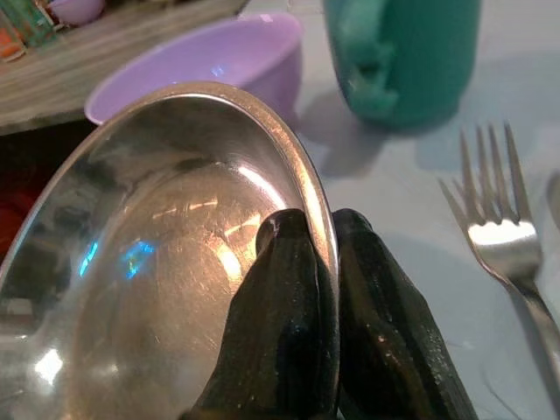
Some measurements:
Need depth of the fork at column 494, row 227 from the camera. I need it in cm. 13.4
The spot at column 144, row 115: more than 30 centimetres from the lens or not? No
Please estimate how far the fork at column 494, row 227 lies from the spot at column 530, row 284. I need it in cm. 2.5
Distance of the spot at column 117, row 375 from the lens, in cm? 14.3
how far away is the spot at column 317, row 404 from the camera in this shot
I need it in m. 0.063
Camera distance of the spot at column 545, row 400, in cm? 9.7
